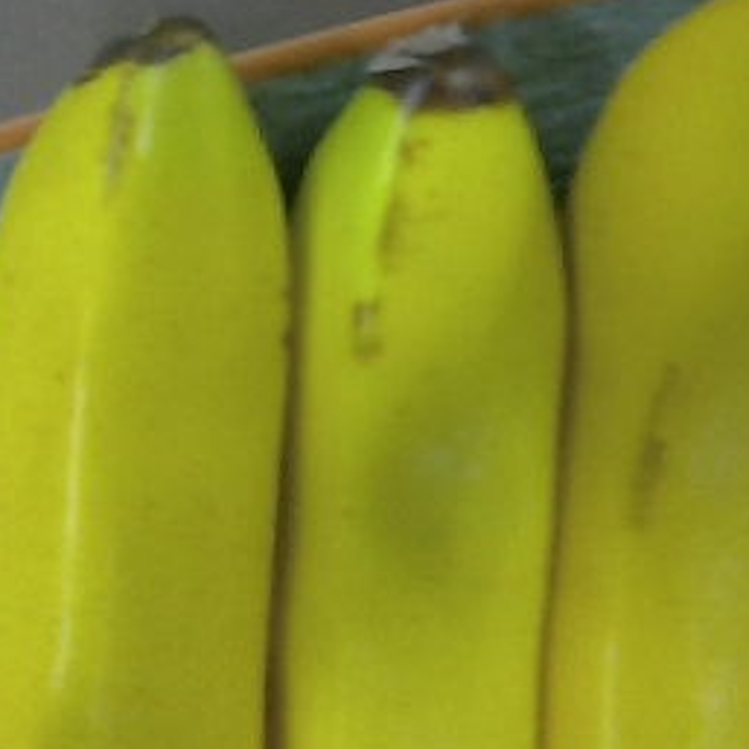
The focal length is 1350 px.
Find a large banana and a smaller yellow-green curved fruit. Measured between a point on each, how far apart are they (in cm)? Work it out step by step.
Large banana: at (120, 394), depth ≈ 15.2 cm
Smaller yellow-green curved fruit: at (426, 225), depth ≈ 15.9 cm
Offset across the image ≈ 4.0 cm
Depth offset = 15.9 - 15.2 = 0.7 cm
Distance = √(offset across the image² + depth offset²) = √(4.0² + 0.7²) = 4.1 cm
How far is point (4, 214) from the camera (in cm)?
16.2
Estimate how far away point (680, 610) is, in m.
0.163
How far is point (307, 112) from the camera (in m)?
0.178
